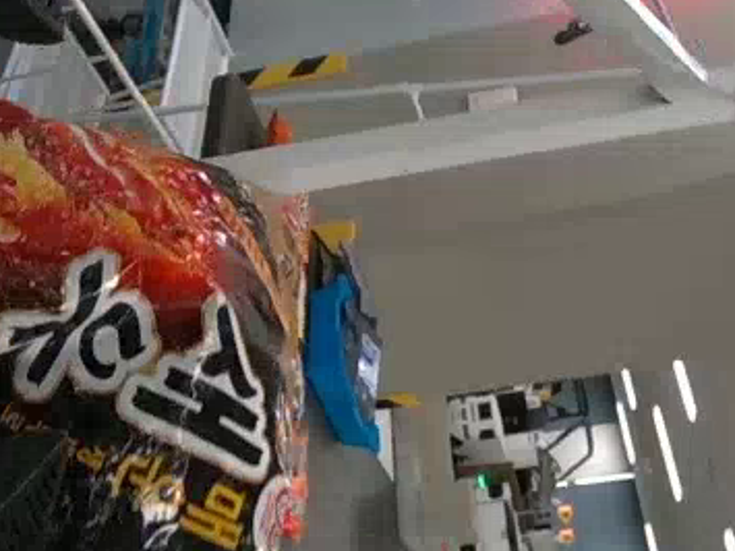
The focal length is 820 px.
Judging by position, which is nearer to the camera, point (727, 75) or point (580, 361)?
point (727, 75)

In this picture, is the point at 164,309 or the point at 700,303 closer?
the point at 164,309

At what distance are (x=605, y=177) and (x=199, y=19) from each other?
105.6cm

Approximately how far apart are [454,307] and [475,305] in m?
0.05

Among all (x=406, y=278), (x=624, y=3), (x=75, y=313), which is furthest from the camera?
(x=406, y=278)

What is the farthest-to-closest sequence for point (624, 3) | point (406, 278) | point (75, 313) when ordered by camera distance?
1. point (406, 278)
2. point (624, 3)
3. point (75, 313)

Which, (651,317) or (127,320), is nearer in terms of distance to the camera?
(127,320)

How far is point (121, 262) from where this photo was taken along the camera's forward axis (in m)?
0.21

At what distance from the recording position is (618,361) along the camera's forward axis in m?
2.22

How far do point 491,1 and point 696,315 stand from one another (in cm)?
94.8

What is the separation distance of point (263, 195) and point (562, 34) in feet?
5.70

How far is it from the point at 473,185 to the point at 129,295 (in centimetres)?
165.9

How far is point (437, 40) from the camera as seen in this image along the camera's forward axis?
2.04m

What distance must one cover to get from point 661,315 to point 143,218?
6.551ft

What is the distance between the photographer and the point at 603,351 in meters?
2.18

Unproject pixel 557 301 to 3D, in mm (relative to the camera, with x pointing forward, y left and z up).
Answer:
(2009, -469, -63)

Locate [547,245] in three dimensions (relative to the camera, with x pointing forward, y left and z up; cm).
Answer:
(184.2, -40.8, 6.9)

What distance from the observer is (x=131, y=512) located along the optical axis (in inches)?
8.01

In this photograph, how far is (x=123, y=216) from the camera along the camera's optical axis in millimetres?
214

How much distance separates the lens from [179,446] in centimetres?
21.0

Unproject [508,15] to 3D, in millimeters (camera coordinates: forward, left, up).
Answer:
(1970, -346, 642)

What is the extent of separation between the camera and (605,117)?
304 mm

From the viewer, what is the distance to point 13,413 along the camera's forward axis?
203 mm
